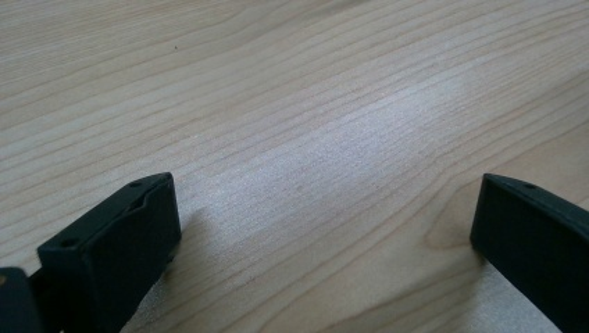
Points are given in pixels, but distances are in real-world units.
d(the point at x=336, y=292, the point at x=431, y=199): 1.8 inches.
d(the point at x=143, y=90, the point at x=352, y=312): 4.5 inches.
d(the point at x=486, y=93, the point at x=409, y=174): 2.1 inches.
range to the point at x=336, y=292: 3.5 inches.
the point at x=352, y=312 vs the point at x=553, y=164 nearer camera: The point at x=352, y=312.
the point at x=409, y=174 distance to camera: 4.2 inches.
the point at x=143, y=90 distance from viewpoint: 4.9 inches.
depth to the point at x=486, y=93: 4.8 inches.
